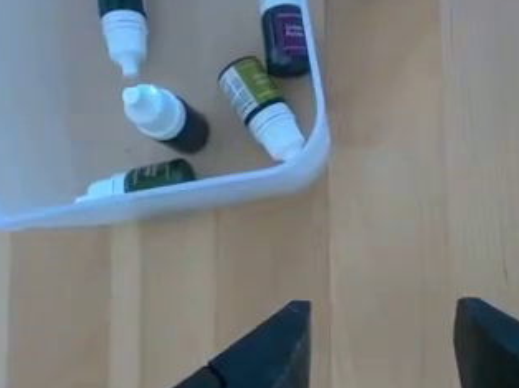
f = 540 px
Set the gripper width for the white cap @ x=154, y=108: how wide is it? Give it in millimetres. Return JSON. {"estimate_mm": 22}
